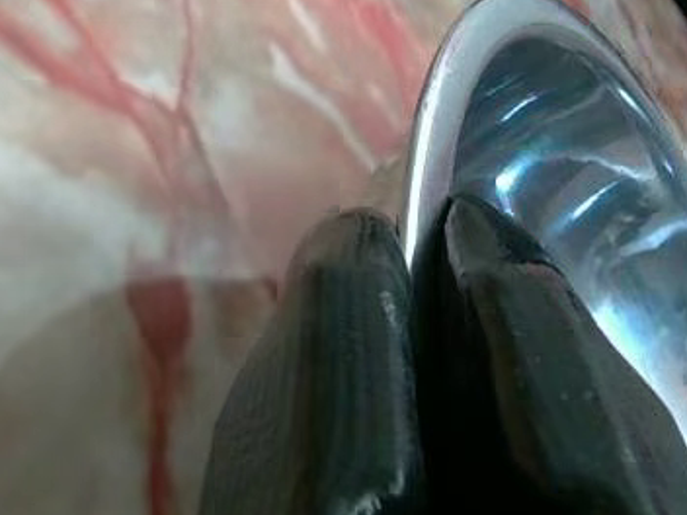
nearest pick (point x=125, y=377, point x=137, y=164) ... point x=125, y=377
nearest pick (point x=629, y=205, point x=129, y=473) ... point x=129, y=473
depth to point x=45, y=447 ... 12.0 centimetres
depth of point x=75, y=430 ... 12.4 centimetres
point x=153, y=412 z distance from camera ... 13.6 centimetres
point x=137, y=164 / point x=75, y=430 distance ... 5.6 centimetres
